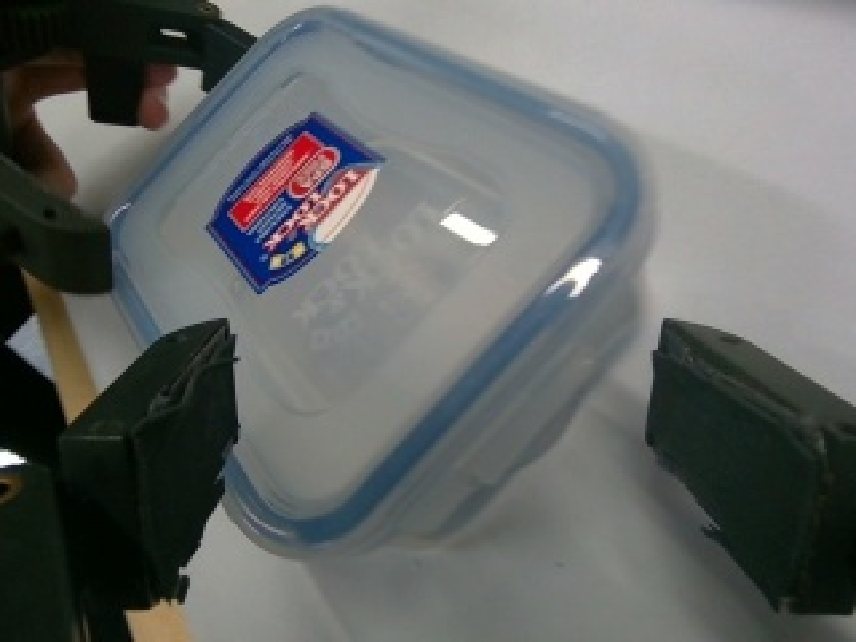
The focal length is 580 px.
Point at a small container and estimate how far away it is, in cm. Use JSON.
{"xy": [383, 207], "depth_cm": 10.9}
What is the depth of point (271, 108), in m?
0.142
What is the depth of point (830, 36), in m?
0.139
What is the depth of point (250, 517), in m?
0.096
